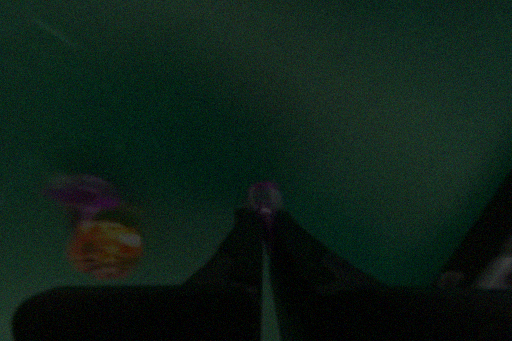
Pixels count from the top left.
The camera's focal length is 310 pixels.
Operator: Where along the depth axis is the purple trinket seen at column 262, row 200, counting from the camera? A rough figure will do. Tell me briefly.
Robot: That's 109 millimetres.
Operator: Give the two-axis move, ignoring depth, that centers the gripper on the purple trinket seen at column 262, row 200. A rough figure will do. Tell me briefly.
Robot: Shift it 2 millimetres left and 8 millimetres up.
